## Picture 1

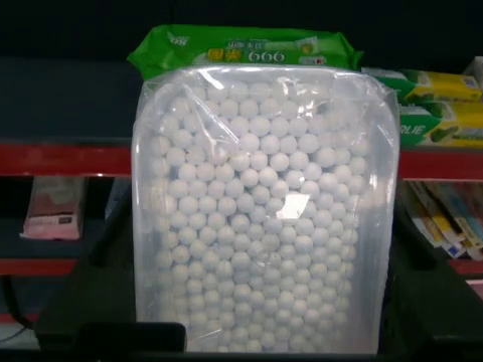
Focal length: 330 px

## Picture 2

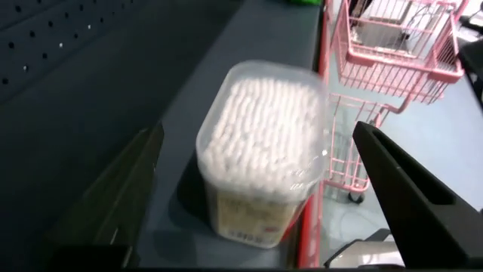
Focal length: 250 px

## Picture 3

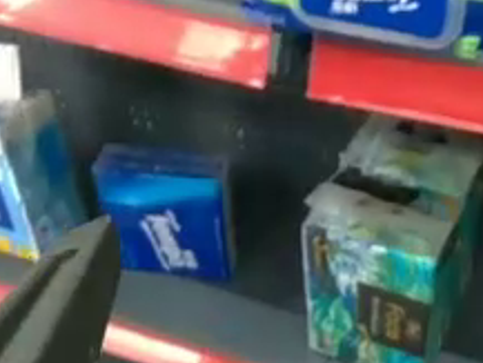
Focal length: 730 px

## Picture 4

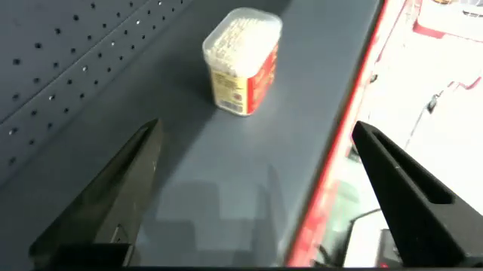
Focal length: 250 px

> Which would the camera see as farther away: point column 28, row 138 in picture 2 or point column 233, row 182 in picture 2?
Point column 28, row 138 in picture 2, it's more distant.
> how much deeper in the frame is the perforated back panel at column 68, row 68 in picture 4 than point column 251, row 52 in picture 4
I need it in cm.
The perforated back panel at column 68, row 68 in picture 4 is 6.5 centimetres farther back.
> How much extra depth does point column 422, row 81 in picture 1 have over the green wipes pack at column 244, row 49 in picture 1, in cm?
Approximately 10.2 centimetres.
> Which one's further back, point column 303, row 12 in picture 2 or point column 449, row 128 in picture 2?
point column 449, row 128 in picture 2
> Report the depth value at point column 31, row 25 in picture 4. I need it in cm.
It's 25.6 centimetres away.
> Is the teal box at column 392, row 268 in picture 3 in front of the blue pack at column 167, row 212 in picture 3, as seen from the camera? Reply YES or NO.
YES.
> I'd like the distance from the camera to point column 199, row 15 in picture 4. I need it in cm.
It's 41.7 centimetres away.
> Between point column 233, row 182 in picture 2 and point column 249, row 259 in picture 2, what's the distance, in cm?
8.4 centimetres
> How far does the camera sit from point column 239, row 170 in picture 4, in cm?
The depth is 26.9 centimetres.
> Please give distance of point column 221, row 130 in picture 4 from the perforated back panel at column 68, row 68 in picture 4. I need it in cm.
Approximately 20.2 centimetres.
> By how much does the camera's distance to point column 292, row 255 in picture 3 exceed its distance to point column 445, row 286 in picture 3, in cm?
The gap is 23.7 centimetres.
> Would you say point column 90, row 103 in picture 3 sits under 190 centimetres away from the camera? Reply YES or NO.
YES.
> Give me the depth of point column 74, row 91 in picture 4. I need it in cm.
That's 31.3 centimetres.
